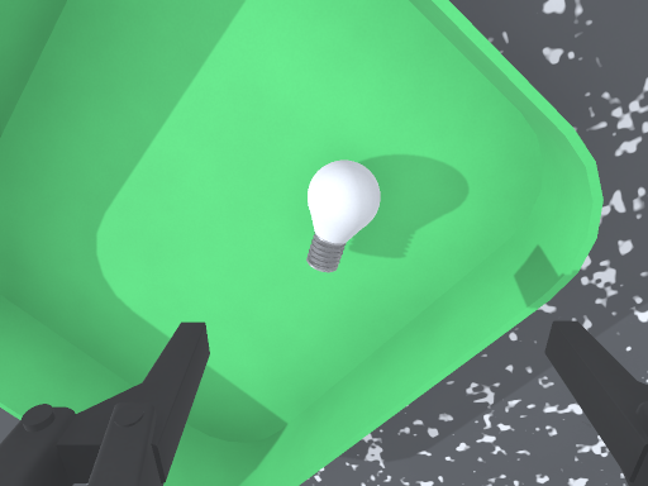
Straight-line distance, the tray seen at [217, 227] to the spot at [323, 220]: fifty-one millimetres.
From the camera's viewpoint, the farther of the bulb seen at [339, 209] and the tray seen at [217, 227] is the tray.
The spot at [410, 101] sits one hundred forty-eight millimetres from the camera.
